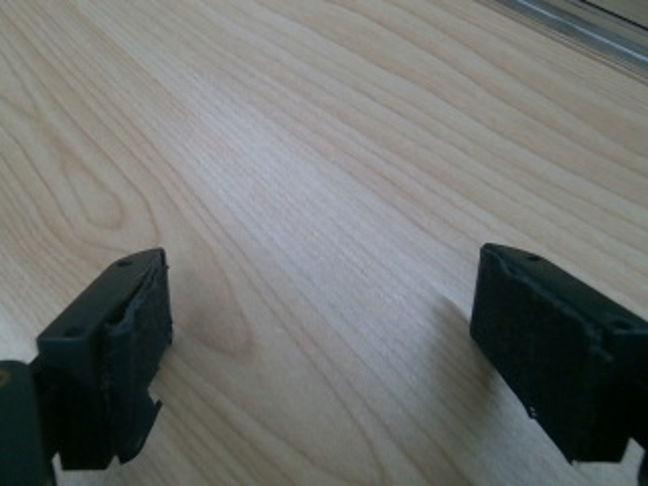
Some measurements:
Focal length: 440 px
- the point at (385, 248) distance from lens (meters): 0.118
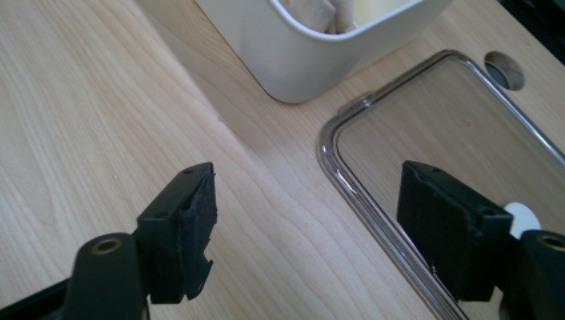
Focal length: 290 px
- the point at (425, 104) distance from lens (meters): 0.251
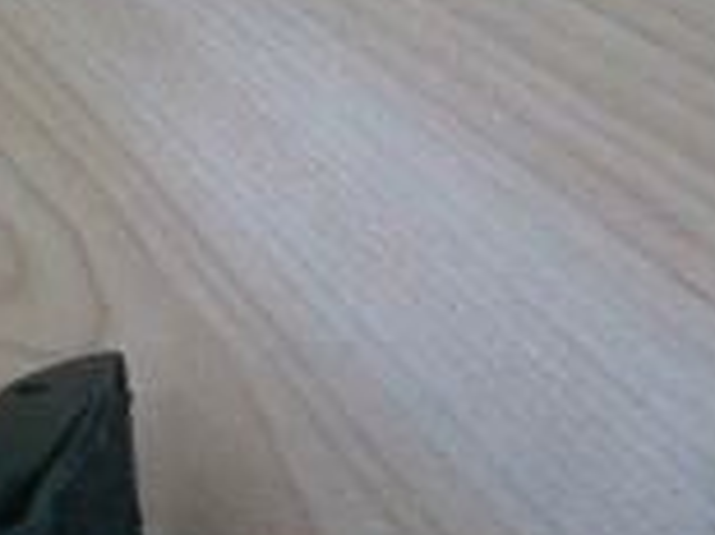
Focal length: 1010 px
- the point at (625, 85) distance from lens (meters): 0.137
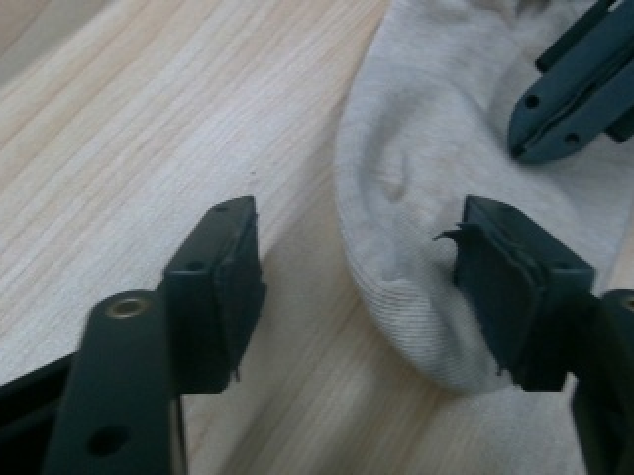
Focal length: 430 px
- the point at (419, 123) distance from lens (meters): 0.103
